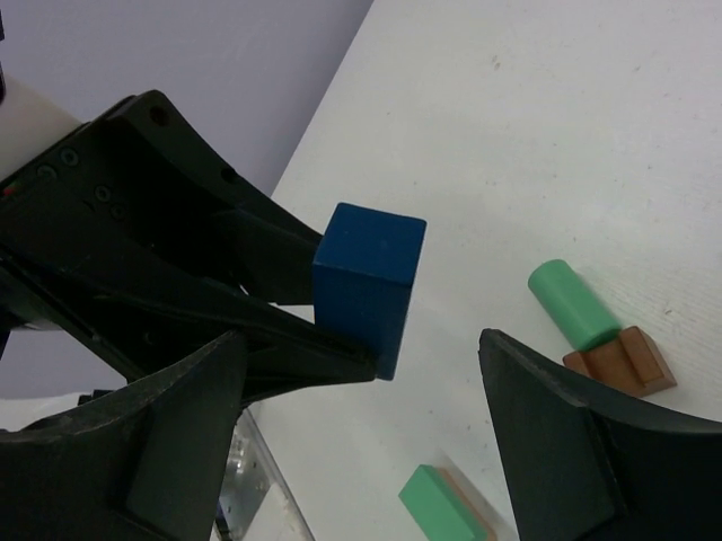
If the blue block at pixel (367, 283) is nudged a bit to the left in the camera view, does the horizontal gap between it and the green cylinder at pixel (574, 302) shrink?
no
Measuring each object's horizontal distance from the right edge of the image, which is closer, the blue block at pixel (367, 283) or the green cylinder at pixel (574, 302)?
the green cylinder
A shout from the camera bounces off each object. Which of the green cylinder at pixel (574, 302) or the blue block at pixel (367, 283) sends its echo back slower?
the green cylinder
